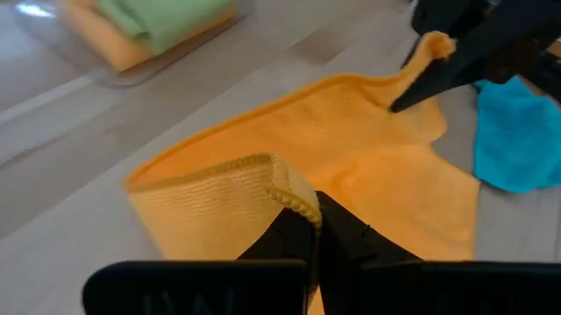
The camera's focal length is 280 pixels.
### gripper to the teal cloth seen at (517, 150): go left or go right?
The teal cloth seen at (517, 150)? right.

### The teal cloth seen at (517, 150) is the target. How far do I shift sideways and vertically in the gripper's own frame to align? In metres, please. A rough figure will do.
You'd move 0.27 m right and 0.05 m down.

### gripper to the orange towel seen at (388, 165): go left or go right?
The orange towel seen at (388, 165)? right.

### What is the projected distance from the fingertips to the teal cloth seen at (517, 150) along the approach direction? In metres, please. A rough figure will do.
0.23 m ahead.

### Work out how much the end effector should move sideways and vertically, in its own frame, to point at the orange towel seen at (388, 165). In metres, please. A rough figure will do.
Go 0.09 m right and 0.05 m down.

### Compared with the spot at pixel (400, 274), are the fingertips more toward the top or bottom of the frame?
The fingertips are nearer the top of the frame than the spot at pixel (400, 274).

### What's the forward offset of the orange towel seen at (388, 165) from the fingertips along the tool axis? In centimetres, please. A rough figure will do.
Roughly 16 cm.

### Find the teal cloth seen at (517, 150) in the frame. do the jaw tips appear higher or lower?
In the frame, the jaw tips appear lower than the teal cloth seen at (517, 150).

